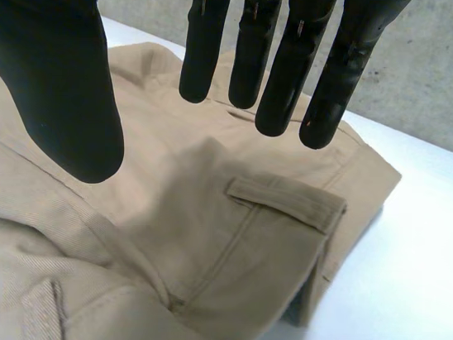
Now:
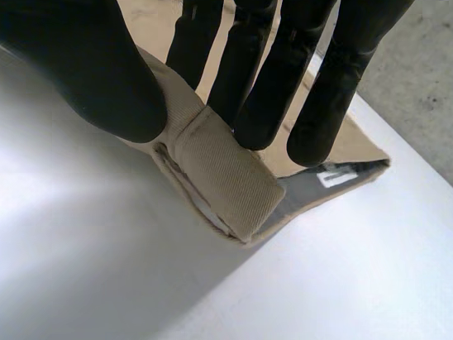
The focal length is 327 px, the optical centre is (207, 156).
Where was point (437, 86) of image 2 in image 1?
[372, 60]
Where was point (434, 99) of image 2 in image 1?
[375, 72]
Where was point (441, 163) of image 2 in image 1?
[409, 126]
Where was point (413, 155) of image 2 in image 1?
[382, 128]
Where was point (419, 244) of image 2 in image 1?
[433, 208]
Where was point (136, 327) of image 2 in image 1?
out of view
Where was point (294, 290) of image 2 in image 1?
[343, 314]
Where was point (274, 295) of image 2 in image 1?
[324, 331]
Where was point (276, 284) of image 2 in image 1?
[321, 317]
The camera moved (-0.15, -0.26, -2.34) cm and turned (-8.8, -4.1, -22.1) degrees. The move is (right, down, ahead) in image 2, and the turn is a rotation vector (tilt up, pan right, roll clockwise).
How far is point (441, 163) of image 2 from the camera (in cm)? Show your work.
In image 1: (409, 126)
Lens distortion: small
With the camera's turn undone = (409, 126) rotated by (8.8, 4.1, 22.1) degrees = (450, 161)
Shift in x = 450 − 441 = 9 px, too small to triangulate
Depth by eye ≈ 55.5 cm
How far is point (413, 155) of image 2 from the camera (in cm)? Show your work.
In image 1: (382, 128)
Lens distortion: small
With the camera's turn undone = (382, 128) rotated by (8.8, 4.1, 22.1) degrees = (422, 152)
Shift in x = 422 − 413 = 9 px, too small to triangulate
Depth by eye ≈ 55.2 cm
